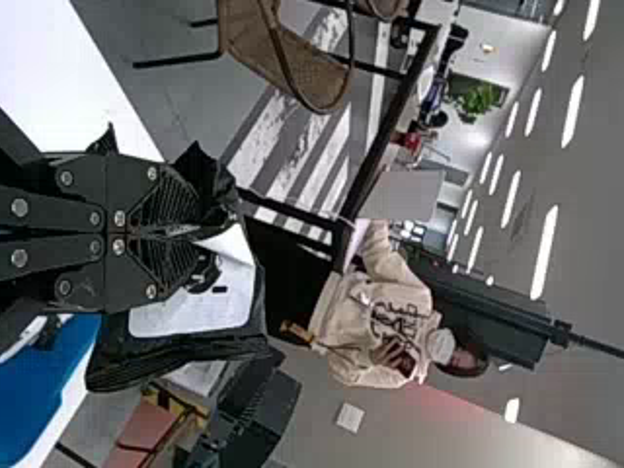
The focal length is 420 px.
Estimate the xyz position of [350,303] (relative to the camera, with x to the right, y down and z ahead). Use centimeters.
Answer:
(15.7, 28.1, 171.3)

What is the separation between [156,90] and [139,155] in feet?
4.302

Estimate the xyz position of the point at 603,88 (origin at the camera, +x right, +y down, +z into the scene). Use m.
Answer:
(3.551, -1.774, 4.890)

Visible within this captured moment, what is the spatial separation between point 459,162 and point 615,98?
517.6 centimetres

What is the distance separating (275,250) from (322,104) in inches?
26.65

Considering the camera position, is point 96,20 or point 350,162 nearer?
point 96,20

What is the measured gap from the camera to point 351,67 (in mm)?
1594

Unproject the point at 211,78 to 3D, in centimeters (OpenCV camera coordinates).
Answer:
(-49.4, -77.0, 211.4)

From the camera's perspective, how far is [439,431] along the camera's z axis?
2265mm

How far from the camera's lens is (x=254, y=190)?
3057 millimetres

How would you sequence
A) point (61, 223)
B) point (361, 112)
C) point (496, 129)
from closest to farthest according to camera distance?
1. point (61, 223)
2. point (361, 112)
3. point (496, 129)

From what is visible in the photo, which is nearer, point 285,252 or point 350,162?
point 285,252

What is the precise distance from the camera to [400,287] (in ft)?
5.638

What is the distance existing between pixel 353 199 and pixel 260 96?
1.522 metres

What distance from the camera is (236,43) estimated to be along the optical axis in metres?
1.401

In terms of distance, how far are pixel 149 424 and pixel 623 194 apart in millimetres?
4053

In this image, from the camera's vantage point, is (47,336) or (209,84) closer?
(47,336)

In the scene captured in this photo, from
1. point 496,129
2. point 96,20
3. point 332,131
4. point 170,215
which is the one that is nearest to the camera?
point 170,215

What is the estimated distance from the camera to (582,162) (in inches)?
185.39

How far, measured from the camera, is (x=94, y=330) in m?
0.541

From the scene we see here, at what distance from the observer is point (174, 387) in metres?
2.509

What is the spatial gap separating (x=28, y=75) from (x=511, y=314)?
186.5 cm

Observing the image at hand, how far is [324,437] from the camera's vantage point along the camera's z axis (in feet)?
7.655
